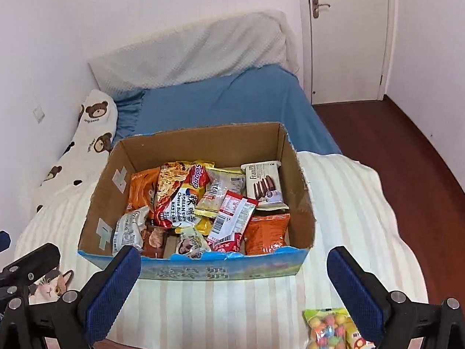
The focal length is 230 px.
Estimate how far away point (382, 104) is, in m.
1.863
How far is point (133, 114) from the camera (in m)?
1.390
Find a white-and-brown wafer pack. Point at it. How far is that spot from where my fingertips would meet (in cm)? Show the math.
Where the fingertips would meet: pixel (234, 244), depth ≈ 12.9 cm
White-and-brown wafer pack: pixel (264, 187), depth ≈ 40.1 cm
Forward = object depth - fingertip depth = 40.1 - 12.9 = 27.2 cm
Right of the fingertips ≈ 5.5 cm
Down from the fingertips ≈ -2.6 cm
Distance = sqrt(forward^2 + right^2 + down^2) = sqrt(27.2^2 + 5.5^2 + (-2.6)^2) = 27.9 cm
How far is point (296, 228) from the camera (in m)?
0.331
